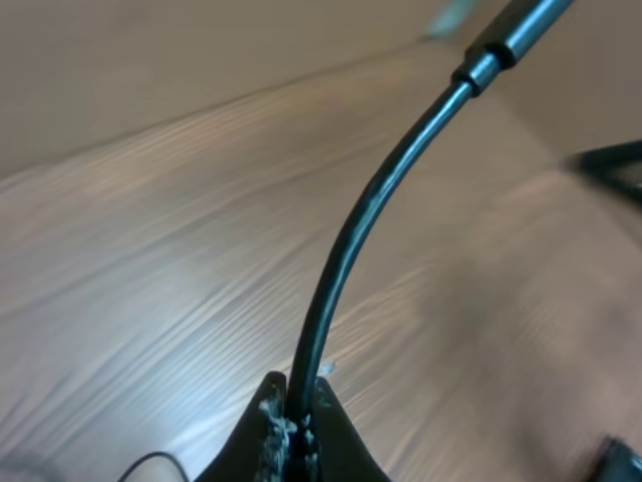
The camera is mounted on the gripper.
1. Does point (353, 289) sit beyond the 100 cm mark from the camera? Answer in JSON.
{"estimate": false}
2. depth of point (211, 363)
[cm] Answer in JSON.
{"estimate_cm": 50.2}
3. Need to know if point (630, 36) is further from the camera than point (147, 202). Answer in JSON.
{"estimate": true}
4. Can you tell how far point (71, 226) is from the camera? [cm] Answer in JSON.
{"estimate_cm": 51.5}
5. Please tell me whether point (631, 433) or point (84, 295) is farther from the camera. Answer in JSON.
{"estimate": "point (631, 433)"}
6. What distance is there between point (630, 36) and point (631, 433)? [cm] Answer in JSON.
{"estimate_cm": 65.1}
